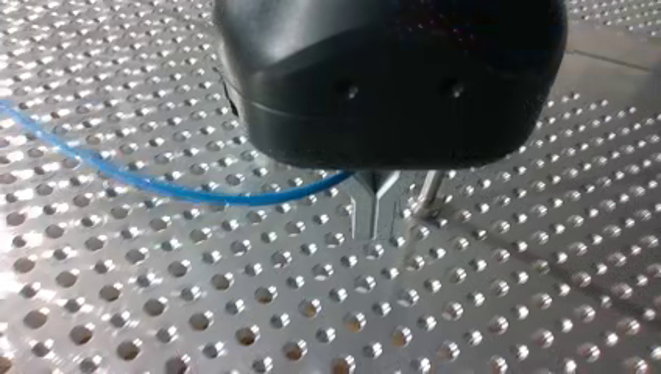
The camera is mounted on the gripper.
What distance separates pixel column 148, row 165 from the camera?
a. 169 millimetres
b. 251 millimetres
b
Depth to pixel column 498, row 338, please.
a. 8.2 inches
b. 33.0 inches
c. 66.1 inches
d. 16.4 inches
a
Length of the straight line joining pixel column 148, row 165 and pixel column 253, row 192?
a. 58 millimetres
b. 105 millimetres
a
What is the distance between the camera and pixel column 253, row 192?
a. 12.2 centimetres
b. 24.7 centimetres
b
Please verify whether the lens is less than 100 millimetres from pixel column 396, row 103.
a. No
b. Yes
b
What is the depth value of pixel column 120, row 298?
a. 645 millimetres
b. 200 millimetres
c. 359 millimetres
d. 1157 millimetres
b
